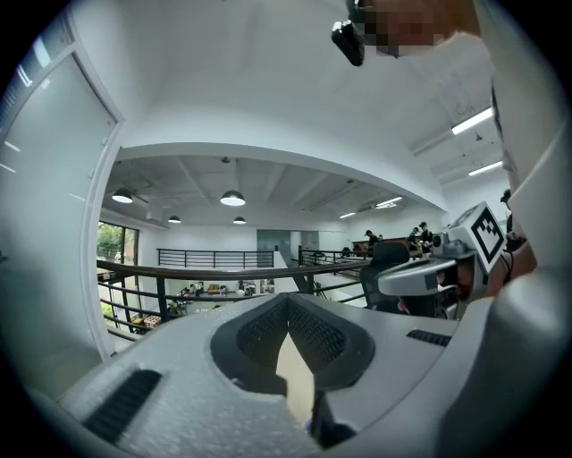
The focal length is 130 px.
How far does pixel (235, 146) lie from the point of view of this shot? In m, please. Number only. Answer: 1.20
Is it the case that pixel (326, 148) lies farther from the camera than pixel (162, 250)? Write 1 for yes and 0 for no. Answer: 0
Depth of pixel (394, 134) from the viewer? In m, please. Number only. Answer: 2.39
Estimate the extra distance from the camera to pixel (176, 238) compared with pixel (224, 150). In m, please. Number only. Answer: 4.54
